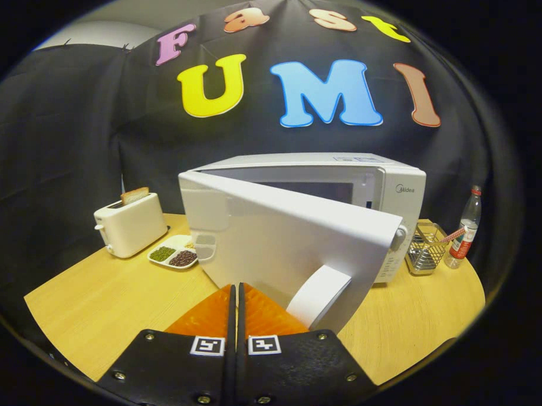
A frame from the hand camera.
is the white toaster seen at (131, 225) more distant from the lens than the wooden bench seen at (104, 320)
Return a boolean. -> true
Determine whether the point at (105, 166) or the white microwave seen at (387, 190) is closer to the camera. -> the white microwave seen at (387, 190)
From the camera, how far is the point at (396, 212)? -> 23.5 cm
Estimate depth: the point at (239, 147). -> 67.3 cm
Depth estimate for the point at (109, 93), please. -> 57.5 cm
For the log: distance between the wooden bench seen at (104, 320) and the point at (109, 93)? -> 115.0 cm
